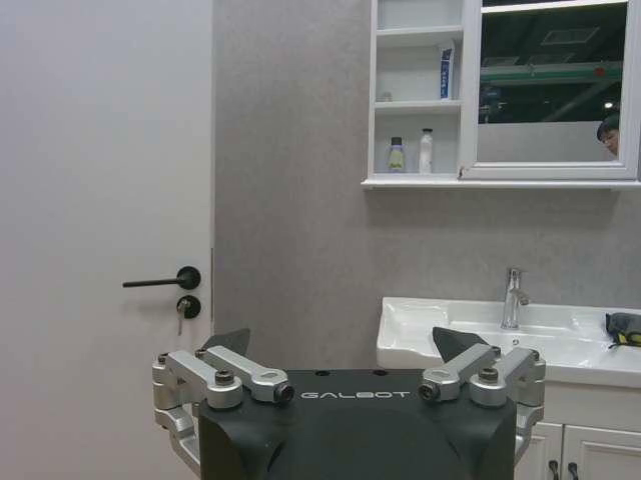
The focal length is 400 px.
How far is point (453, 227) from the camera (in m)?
0.623
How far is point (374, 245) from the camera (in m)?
0.644
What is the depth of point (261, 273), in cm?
67.8
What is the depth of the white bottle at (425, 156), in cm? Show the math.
True span ≈ 6.4 cm
Edge pixels: (425, 173), (426, 128)
Apparent span = √((426 - 425)² + (173 - 128)²) = 45 px
Depth = focal length · true span / apparent span = 400 · 6.4 / 45 = 56.9 cm
